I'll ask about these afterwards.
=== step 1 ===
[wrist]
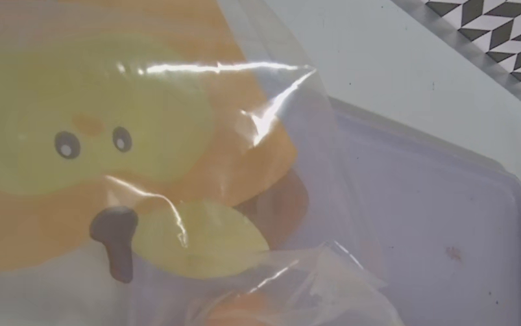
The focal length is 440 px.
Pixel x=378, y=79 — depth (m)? 0.356
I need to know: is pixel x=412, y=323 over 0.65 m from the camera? Nope.
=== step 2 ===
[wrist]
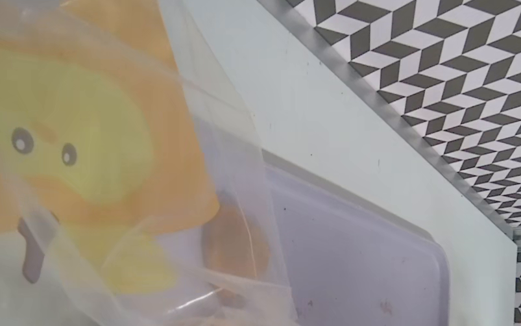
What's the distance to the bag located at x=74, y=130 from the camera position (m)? 0.200
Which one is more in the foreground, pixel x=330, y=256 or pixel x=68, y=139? pixel x=68, y=139
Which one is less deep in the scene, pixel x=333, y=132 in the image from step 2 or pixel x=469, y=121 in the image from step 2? pixel x=333, y=132 in the image from step 2
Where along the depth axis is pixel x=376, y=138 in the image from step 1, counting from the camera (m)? 0.333
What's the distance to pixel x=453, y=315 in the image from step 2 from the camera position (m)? 0.544
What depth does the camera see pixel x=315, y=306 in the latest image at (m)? 0.343
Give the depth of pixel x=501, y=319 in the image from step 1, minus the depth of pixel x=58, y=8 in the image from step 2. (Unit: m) 0.178
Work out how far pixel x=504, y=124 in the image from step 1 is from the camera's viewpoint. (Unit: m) 0.475
